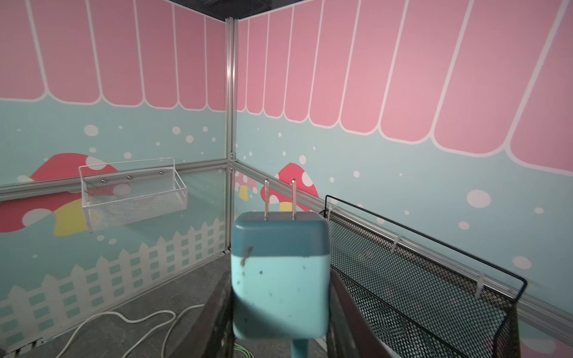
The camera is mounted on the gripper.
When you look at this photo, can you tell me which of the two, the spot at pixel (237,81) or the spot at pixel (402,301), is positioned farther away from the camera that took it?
spot at pixel (237,81)
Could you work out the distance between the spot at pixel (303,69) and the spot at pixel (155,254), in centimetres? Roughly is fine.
86
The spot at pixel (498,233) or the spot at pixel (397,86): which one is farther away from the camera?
spot at pixel (397,86)
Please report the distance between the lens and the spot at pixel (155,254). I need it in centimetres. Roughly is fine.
81
